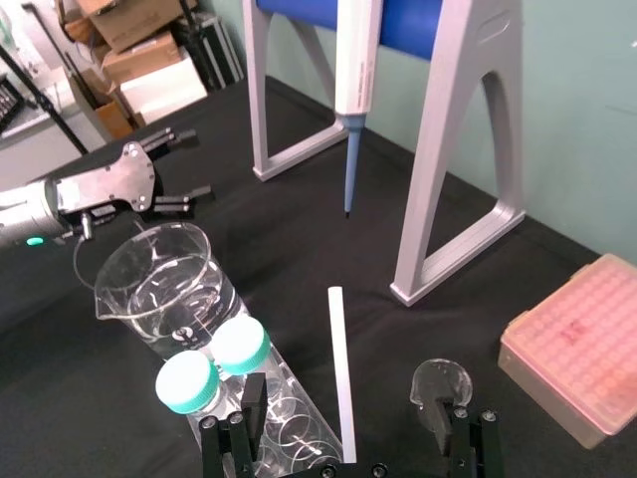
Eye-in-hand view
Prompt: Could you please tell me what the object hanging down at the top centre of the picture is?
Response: A pipette

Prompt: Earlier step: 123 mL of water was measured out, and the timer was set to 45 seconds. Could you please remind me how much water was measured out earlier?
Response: 123 mL

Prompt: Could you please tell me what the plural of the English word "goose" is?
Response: Geese

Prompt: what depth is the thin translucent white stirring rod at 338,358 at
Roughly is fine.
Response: approximately 193 mm

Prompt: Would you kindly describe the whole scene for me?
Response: A black-covered table holds laboratory items, including a clear beaker, two containers with white and teal caps, a thin white rod, and a box with a pink top. A pipette hangs from a grey and blue stand near the wall. A robotic gripper reaches in from the left, and cardboard boxes are visible in the background.

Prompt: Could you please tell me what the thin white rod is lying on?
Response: The black-covered table

